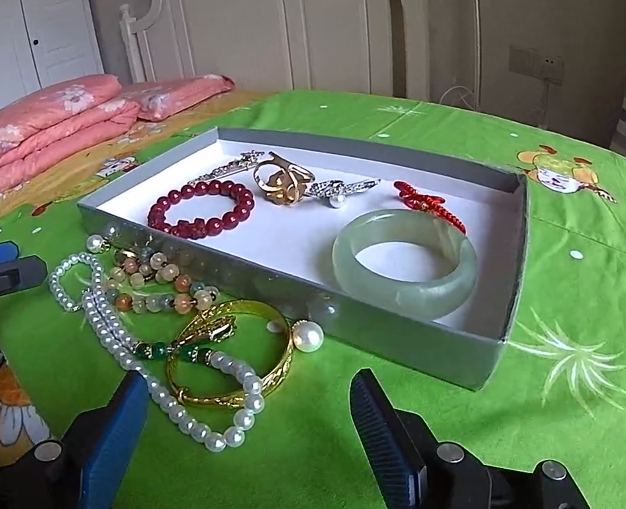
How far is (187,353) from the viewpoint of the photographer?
0.526 feet

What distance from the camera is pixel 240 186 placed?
28.3cm

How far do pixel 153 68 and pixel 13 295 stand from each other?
75.01 inches

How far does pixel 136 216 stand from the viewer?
0.911 feet

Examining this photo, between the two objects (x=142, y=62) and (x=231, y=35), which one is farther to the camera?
(x=142, y=62)

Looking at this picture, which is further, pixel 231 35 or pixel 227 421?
pixel 231 35

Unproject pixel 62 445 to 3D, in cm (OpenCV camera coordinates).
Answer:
(-5.5, 4.3, 6.2)

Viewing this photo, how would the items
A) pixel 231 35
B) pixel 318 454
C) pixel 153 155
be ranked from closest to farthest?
pixel 318 454 → pixel 153 155 → pixel 231 35

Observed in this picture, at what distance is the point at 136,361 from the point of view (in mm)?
157

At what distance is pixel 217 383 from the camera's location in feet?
0.498

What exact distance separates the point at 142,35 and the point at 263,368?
2.066 meters

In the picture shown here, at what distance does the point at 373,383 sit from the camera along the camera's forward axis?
0.342 feet

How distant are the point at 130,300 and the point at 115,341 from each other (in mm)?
32

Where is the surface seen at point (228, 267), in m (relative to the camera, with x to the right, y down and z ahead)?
(-0.041, 0.006, 0.182)

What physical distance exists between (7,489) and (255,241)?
0.201 meters

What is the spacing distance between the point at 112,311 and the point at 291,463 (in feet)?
0.437

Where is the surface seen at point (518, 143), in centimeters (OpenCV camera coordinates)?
(25.6, -13.8, 40.1)

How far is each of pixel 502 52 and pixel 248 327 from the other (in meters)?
1.186

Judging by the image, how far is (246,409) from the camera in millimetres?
128

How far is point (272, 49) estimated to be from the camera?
1.316 meters

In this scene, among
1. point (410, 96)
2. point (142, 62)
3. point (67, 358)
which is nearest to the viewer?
point (67, 358)

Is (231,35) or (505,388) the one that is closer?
(505,388)

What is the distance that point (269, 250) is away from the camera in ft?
0.755
